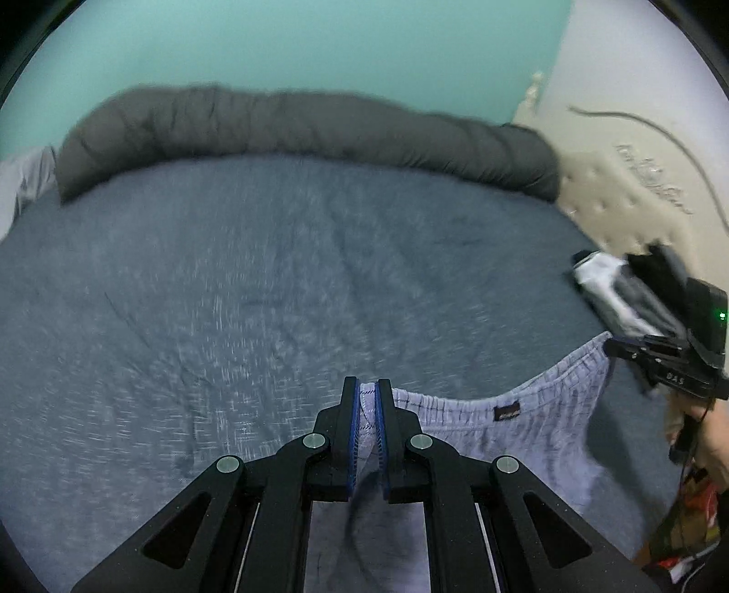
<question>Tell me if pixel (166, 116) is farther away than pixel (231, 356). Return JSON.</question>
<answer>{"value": true}</answer>
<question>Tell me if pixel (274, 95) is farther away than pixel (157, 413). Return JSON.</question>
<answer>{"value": true}</answer>
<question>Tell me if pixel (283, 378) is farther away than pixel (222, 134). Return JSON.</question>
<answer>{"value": false}</answer>
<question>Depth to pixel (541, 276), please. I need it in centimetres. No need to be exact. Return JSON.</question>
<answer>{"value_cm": 55}</answer>
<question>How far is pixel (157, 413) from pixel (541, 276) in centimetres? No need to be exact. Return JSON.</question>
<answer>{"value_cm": 71}</answer>
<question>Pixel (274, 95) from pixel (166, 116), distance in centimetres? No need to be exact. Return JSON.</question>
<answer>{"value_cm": 33}</answer>
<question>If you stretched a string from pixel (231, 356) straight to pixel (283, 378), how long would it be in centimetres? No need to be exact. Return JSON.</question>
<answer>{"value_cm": 6}</answer>
